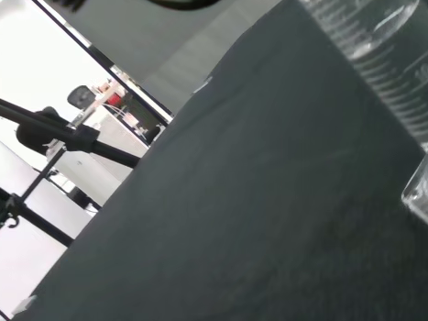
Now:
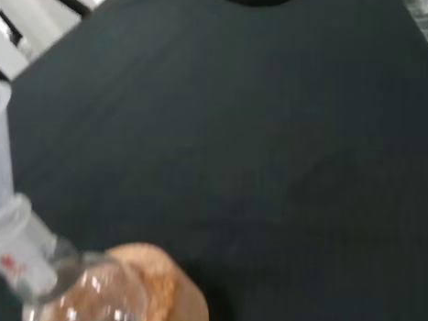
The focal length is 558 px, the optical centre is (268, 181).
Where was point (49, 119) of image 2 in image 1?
[97, 263]
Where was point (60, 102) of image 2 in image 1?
[107, 244]
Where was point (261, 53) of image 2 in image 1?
[278, 128]
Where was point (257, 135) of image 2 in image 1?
[278, 201]
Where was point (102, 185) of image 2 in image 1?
[134, 308]
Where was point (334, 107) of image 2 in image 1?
[352, 144]
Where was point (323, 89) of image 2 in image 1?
[340, 132]
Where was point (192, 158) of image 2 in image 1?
[216, 249]
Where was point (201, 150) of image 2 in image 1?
[224, 238]
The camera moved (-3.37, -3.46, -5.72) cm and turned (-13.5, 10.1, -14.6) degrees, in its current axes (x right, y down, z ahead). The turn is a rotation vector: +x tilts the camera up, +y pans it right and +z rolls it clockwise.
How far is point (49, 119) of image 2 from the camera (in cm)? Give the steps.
Match in image 1: (97, 263)
Lens distortion: small
Without the rotation = (97, 263) rotated by (13.5, -10.1, 14.6) degrees = (-17, 70)
Shift in x = -17 - 49 = -66 px
Pixels from centre = -17 - 268 = -285 px
Depth = (focal length × move right - pixels from centre × move ahead) / shift = (558 × (-3.37) - (-285) × (-5.72)) / (-66) = (-1880.46 - 1630.2) / (-66) = -3510.66 / (-66) = 53.2 cm
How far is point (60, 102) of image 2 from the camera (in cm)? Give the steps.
Match in image 1: (107, 244)
Lens distortion: small
Without the rotation = (107, 244) rotated by (13.5, -10.1, 14.6) degrees = (-3, 53)
Shift in x = -3 - 60 = -63 px
Pixels from centre = -3 - 268 = -271 px
Depth = (focal length × move right - pixels from centre × move ahead) / shift = (558 × (-3.37) - (-271) × (-5.72)) / (-63) = (-1880.46 - 1550.12) / (-63) = -3430.58 / (-63) = 54.5 cm
